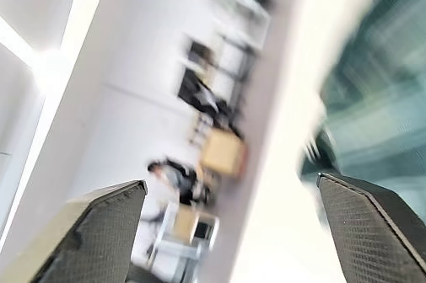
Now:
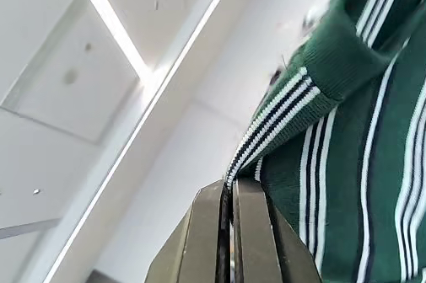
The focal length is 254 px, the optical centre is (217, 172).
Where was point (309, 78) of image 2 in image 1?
moved
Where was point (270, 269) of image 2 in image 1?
moved
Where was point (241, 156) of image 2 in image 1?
moved
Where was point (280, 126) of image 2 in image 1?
moved
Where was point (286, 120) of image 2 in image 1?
moved
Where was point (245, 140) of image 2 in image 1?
moved
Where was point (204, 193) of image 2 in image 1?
moved
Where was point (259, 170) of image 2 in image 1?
moved
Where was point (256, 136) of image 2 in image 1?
moved
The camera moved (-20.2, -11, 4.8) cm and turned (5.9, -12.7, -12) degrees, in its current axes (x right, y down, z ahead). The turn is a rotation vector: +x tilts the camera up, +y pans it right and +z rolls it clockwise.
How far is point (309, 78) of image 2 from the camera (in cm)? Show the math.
Same point in image 1: it moved, so can't triangulate
Depth ~ 8.1 cm
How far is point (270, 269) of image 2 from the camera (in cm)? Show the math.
Same point in image 1: it moved, so can't triangulate
Depth ~ 5.8 cm
